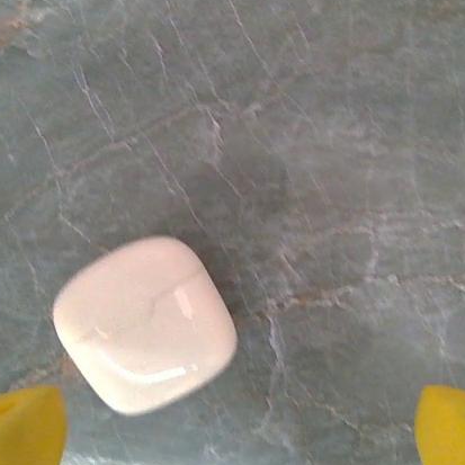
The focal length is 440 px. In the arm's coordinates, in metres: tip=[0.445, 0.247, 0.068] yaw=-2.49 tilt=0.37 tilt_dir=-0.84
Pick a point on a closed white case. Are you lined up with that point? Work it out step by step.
Closed white case: pixel (145, 323)
Where the gripper would land: (244, 339)
Gap right in the image: about -0.026 m
Gap up in the image: about 0.010 m
Image right, in the arm's axes = (cos(yaw), sin(yaw)) = (cos(-2.49), sin(-2.49)) = (-0.795, -0.606)
Image up, in the arm's axes = (-sin(yaw), cos(yaw)) = (0.606, -0.795)
Move = gap right * image right + gap up * image up = -0.026 * (-0.795, -0.606) + 0.010 * (0.606, -0.795) = (0.027, 0.008) m
Goal = tip + move = (0.445, 0.247) + (0.027, 0.008) = (0.472, 0.255) m
Length of the move = sqrt(0.027^2 + 0.008^2) = 0.028 m
Lined up (within 0.02 m)? 0.028 >= 0.02, so no
